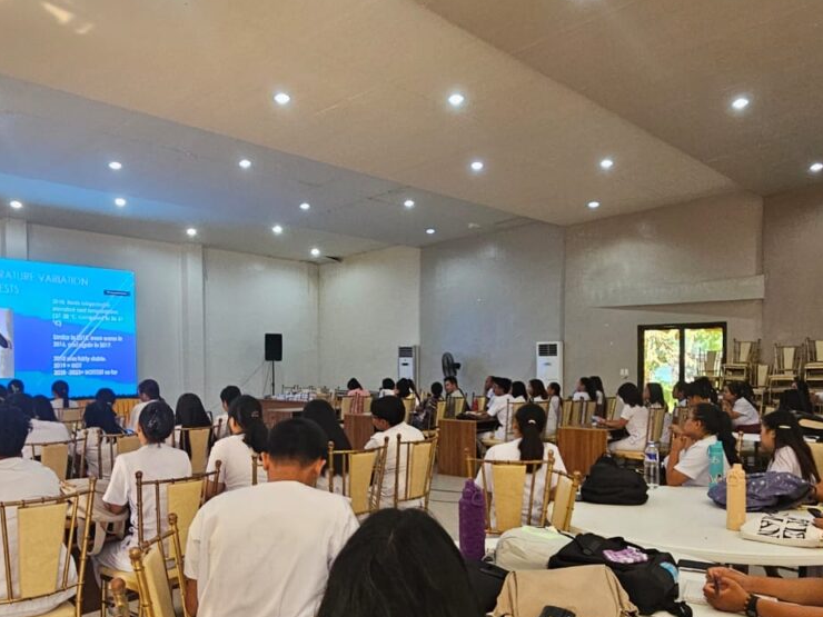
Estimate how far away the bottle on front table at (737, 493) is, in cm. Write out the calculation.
Endpoints: (735, 464), (736, 532)
Real size ≈ 26.4 cm
Size in the image = √((736 − 735)² + (532 − 464)²) = 68 px
Focal length ≈ 640 px
Distance = focal length × real size / size in the image = 640 × 26.4 / 68 = 248.5 cm
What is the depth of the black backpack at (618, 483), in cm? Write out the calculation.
Endpoints: (580, 487), (648, 487)
Real size ≈ 31.2 cm
Size in the image = 648 − 580 = 68 px
Distance = focal length × real size / size in the image = 640 × 31.2 / 68 = 293.6 cm
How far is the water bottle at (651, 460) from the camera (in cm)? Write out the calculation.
Endpoints: (651, 440), (651, 486)
Real size ≈ 27.2 cm
Size in the image = 486 − 440 = 46 px
Distance = focal length × real size / size in the image = 640 × 27.2 / 46 = 378.4 cm
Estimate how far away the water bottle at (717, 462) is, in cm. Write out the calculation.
Endpoints: (716, 441), (718, 482)
Real size ≈ 20.9 cm
Size in the image = √((718 − 716)² + (482 − 441)²) = 41 px
Distance = focal length × real size / size in the image = 640 × 20.9 / 41 = 326.2 cm
